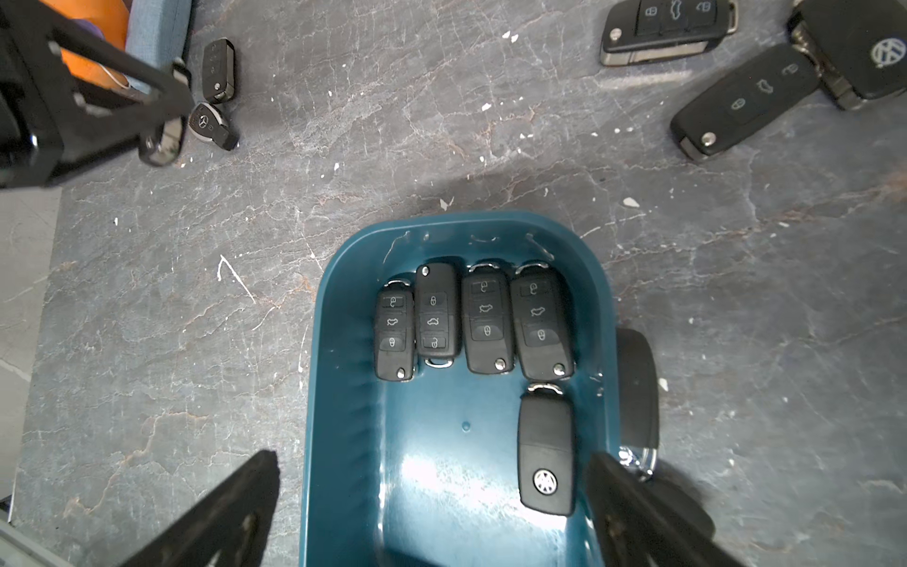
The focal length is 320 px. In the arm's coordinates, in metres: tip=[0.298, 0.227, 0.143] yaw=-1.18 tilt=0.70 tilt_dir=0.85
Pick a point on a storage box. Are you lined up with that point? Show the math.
Storage box: at (431, 467)
Going straight down, the gripper lands at: (504, 394)
Offset right in the picture ≈ -0.052 m
Offset up in the picture ≈ -0.050 m
Picture right, in the arm's axes = (cos(yaw), sin(yaw)) = (cos(-1.18), sin(-1.18)) = (0.381, -0.925)
Picture up, in the arm's axes = (-sin(yaw), cos(yaw)) = (0.925, 0.381)
Move = offset right × picture right + offset up × picture up = -0.052 × (0.381, -0.925) + (-0.050) × (0.925, 0.381) = (-0.066, 0.029) m
Goal = tip + move = (0.298, 0.227) + (-0.066, 0.029) = (0.232, 0.256) m
Distance to move = √((-0.066)² + 0.029²) = 0.072 m
Lined up (within 0.02 m)? 0.072 ≥ 0.02, so no
